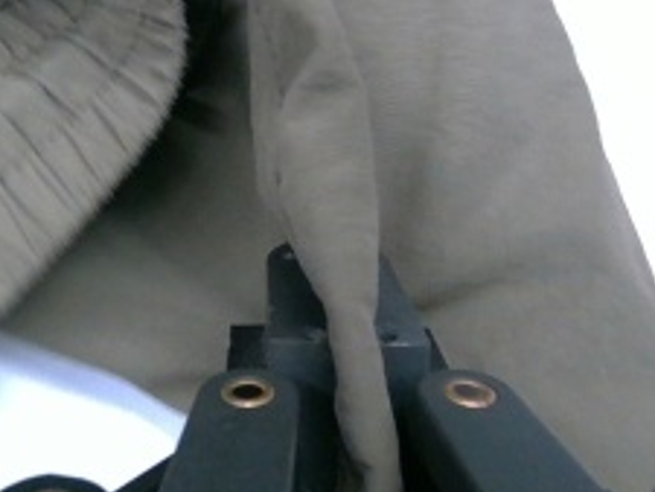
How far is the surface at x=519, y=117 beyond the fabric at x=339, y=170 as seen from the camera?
around 4.6 cm
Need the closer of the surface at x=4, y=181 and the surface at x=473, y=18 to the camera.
the surface at x=4, y=181
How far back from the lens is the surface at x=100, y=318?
around 14.3 cm
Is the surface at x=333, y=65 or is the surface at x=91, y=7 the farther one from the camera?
the surface at x=91, y=7
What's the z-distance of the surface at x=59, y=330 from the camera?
around 14.1 cm
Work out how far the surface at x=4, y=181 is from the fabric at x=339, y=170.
around 7.0 cm
